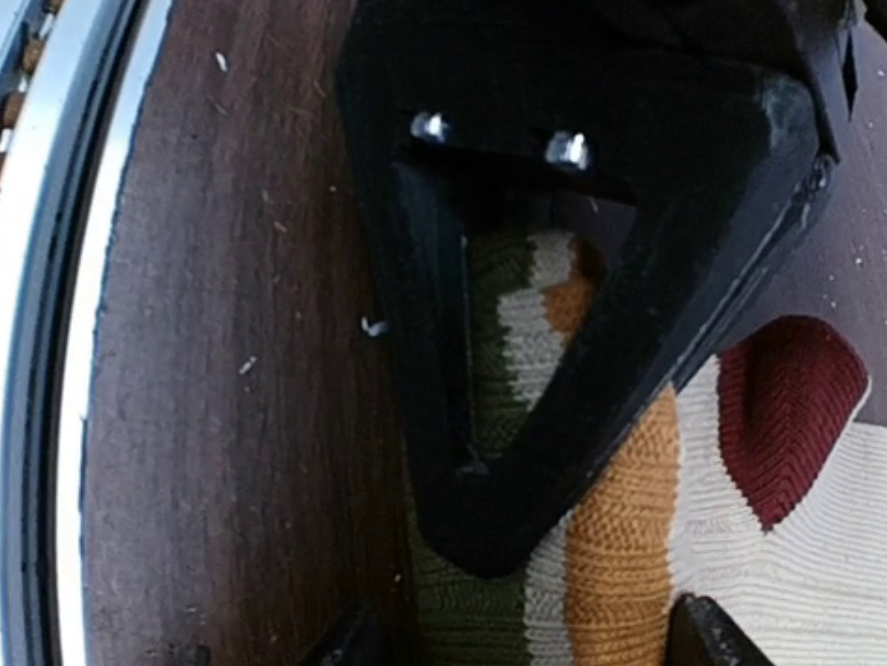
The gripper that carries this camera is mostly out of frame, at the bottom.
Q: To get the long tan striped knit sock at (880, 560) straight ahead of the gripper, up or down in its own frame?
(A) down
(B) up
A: A
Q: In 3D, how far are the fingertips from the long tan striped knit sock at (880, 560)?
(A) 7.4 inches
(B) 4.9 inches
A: B
